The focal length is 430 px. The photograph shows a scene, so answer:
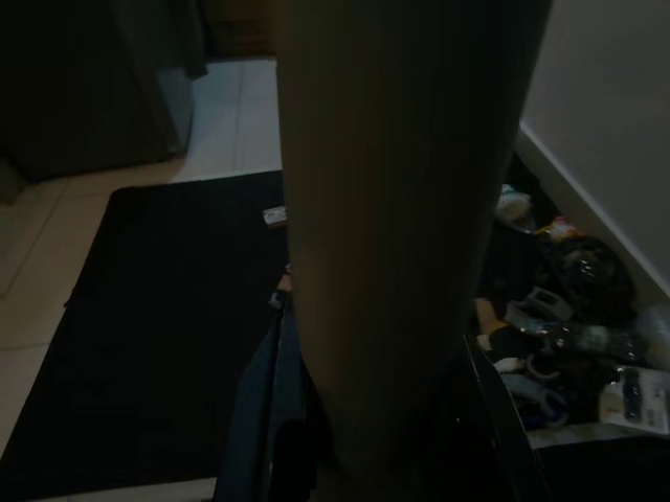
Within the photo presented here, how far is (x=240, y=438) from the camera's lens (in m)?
0.063

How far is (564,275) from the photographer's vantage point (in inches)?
33.12

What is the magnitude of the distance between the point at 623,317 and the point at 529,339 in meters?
0.196

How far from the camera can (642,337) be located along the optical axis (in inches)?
29.57

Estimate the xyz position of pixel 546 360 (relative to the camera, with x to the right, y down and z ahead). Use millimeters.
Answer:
(371, 198, 741)

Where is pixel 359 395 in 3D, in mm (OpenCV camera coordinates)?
(3, 23, 67)

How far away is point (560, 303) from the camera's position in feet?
2.660

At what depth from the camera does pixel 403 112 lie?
0.047 meters

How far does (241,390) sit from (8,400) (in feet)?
3.148

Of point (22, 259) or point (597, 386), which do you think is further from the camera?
point (22, 259)

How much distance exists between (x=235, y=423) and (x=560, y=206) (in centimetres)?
111.9

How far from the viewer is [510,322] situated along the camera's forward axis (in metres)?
0.804

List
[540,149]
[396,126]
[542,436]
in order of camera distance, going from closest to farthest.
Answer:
[396,126] < [542,436] < [540,149]

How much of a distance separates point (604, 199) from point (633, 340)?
1.022 feet

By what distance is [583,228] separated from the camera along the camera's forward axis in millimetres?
948

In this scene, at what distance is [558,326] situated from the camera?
2.572ft

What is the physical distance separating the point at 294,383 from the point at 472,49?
5.4cm

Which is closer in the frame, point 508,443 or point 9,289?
point 508,443

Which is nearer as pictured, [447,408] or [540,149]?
[447,408]

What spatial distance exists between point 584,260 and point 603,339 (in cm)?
18.0

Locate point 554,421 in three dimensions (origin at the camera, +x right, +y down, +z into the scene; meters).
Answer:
(0.353, 0.283, 0.680)

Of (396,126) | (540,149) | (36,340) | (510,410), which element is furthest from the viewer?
(540,149)

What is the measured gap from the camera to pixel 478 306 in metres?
0.847
